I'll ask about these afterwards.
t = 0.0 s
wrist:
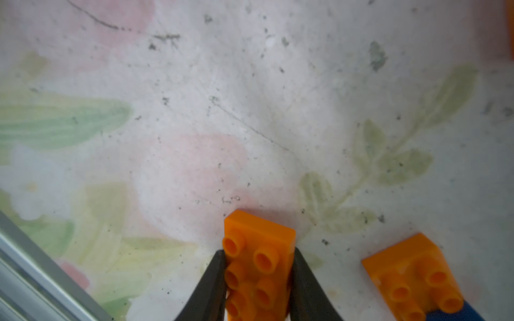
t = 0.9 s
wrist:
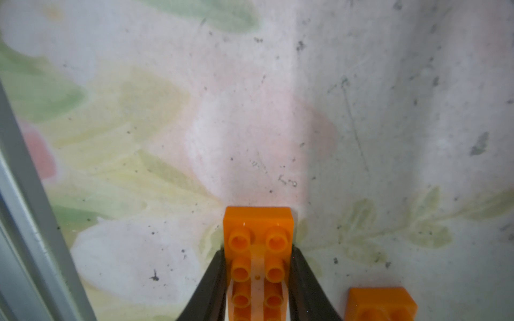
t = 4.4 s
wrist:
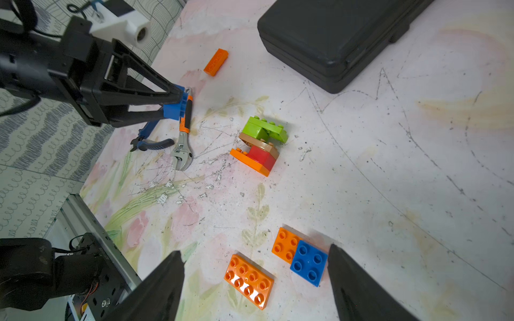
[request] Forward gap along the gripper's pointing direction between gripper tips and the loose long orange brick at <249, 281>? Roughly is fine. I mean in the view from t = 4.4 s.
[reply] Approx. 8 centimeters.
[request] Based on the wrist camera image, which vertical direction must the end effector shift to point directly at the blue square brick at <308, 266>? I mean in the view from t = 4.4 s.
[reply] Down.
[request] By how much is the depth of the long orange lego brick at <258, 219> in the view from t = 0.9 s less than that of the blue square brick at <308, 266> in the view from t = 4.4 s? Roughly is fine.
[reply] 11 centimeters.
